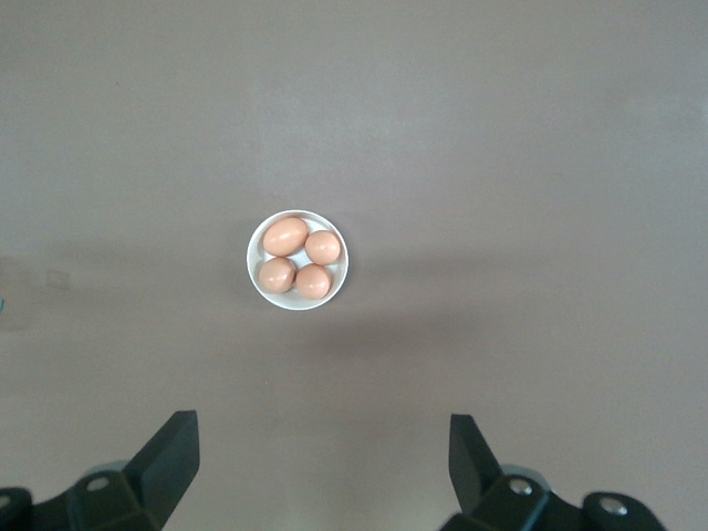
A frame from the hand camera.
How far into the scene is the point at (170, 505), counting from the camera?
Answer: The camera is 12.8 cm from the point at (170, 505).
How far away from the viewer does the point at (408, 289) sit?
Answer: Around 55.8 cm.
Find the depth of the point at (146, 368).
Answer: It's about 57.8 cm away.
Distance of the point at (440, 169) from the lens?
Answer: Around 53.0 cm.
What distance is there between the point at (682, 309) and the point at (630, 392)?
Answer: Around 13.1 cm, point to point.
